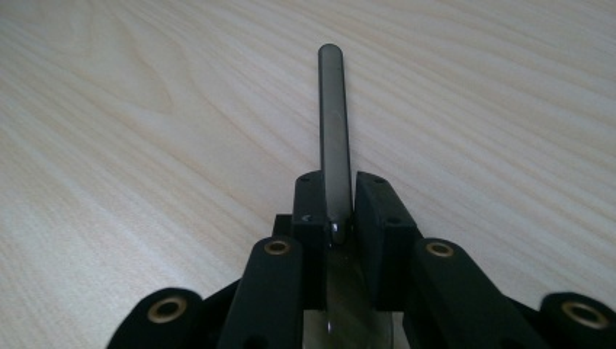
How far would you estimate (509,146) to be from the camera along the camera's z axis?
0.420 feet

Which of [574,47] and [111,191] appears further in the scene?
[574,47]

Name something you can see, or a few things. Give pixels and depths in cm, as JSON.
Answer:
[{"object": "slim metal utensil", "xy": [333, 124], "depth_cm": 11.6}]

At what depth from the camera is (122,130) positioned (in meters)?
0.13

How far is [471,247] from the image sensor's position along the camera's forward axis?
0.11 meters

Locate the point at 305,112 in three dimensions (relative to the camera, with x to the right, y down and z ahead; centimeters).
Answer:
(-0.1, -2.6, 13.5)

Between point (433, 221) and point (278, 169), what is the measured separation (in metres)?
0.06

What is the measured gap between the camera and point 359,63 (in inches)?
5.77

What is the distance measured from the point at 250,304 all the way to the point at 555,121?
14.6 cm

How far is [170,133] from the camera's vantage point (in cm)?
13.3

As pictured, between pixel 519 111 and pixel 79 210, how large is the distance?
0.18m

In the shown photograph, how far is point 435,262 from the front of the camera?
0.208 feet

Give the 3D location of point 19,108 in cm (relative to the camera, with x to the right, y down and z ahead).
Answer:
(-12.8, -2.9, 14.0)

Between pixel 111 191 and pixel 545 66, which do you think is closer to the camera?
pixel 111 191

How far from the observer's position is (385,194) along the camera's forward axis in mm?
82

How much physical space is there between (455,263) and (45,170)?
15.1cm

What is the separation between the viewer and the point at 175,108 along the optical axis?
13.8 cm

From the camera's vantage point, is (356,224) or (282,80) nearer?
(356,224)
